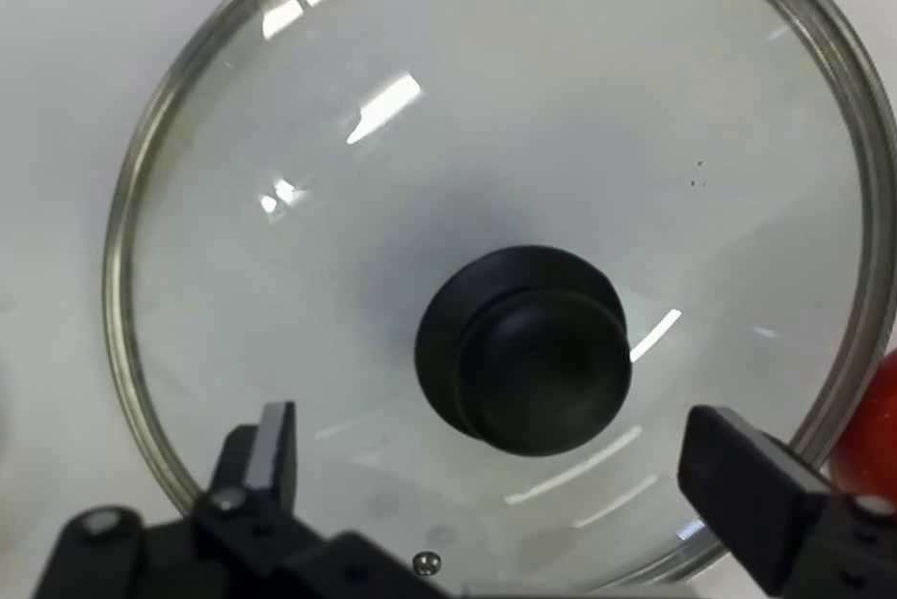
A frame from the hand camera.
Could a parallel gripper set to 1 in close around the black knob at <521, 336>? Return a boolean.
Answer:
False
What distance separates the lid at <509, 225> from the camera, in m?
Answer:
Estimated at 0.236 m.
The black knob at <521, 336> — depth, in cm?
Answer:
18.5 cm from the camera.
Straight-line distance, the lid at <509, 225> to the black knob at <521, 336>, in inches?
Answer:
It comes to 2.5 in.
